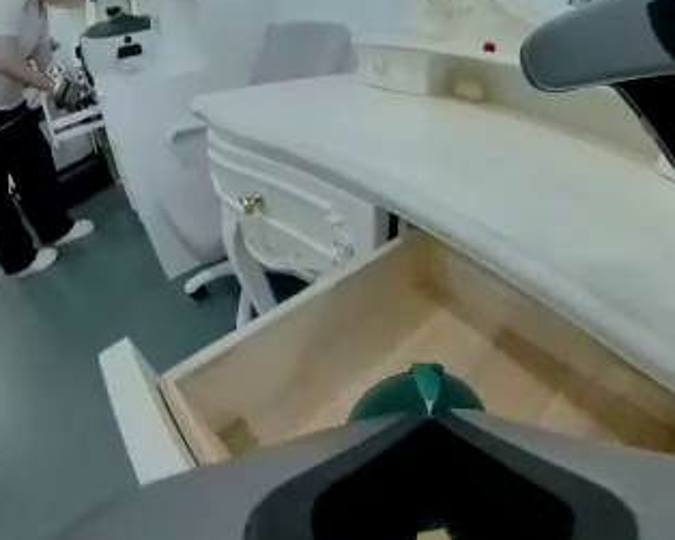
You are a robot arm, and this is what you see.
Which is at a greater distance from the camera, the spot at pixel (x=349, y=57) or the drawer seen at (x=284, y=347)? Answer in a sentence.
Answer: It would be the spot at pixel (x=349, y=57).
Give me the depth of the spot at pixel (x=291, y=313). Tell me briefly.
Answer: Maybe 22.8 centimetres.
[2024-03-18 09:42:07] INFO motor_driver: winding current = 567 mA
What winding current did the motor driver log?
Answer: The motor driver logged a winding current of 567 mA.
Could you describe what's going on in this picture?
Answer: A gripper is held over an open wooden drawer of an ornate white desk, while a person in dark trousers and white shoes stands in the background.
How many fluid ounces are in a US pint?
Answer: 16 US fluid ounces
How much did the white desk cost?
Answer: Can't tell from the photo
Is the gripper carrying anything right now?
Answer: Nothing that I can see
